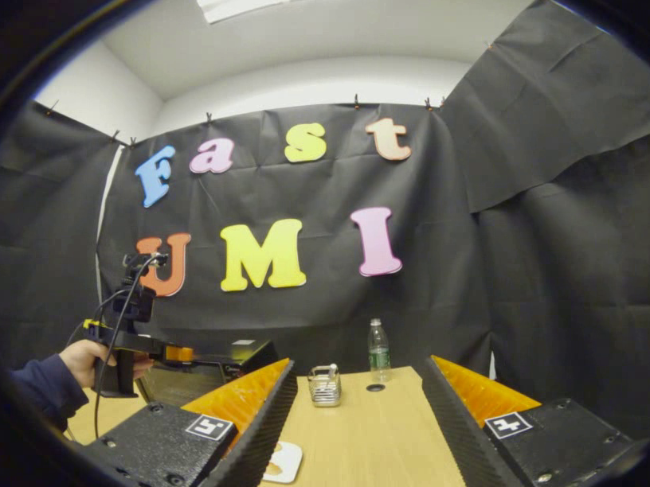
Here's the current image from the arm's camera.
I'm wondering how far the spot at (493, 241) is from the spot at (265, 224). (Unit: centimeters)
They're about 93.3 centimeters apart.
Depth to the spot at (508, 379), please. (Unit: centimeters)
64.4 centimeters from the camera.
Locate the wooden table and estimate the distance from the camera (centimeters). Answer "not visible" if you can't see it.
(370, 449), 32.0 centimeters
How far away does the bottle sit from the point where this was shot? (Unit: centimeters)
Answer "not visible" if you can't see it.
It's 69.3 centimeters away.
